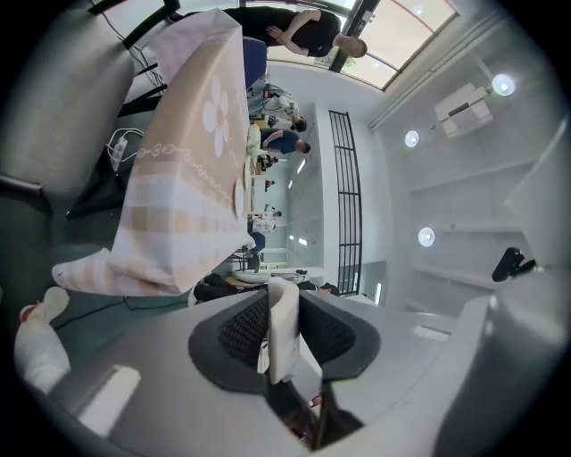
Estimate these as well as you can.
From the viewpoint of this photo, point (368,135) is 12.8 feet away.
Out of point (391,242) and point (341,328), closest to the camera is point (341,328).
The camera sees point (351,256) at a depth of 12.0 feet.
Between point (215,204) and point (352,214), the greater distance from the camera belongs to point (352,214).
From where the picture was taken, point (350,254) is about 12.0 feet away.
